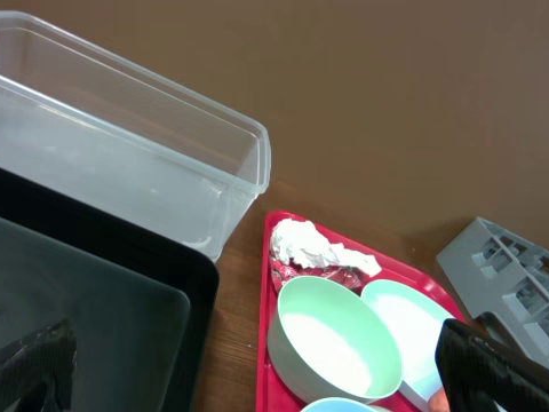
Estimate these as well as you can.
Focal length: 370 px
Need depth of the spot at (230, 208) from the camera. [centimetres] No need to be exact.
34 centimetres.

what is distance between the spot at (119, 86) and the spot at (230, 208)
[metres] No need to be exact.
0.23 metres.

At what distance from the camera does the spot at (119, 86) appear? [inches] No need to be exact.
18 inches.

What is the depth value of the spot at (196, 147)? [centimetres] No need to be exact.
48 centimetres.

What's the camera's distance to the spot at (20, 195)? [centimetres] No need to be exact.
29 centimetres.

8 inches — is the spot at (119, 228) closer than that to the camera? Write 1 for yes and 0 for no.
0

